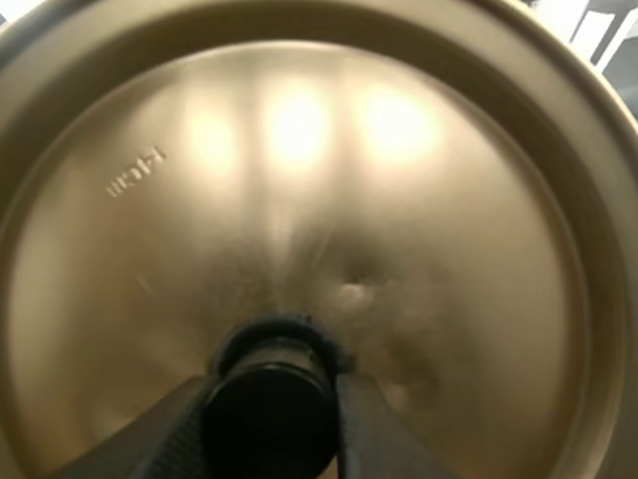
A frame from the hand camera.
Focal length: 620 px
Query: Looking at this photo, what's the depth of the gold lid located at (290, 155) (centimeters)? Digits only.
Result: 14
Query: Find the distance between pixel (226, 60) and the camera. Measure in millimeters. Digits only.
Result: 144
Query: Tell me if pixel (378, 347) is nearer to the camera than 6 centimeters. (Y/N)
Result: N
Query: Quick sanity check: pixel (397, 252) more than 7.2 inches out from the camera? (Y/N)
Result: N
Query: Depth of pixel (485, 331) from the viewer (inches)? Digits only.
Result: 6
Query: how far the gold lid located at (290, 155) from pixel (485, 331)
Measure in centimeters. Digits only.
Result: 6
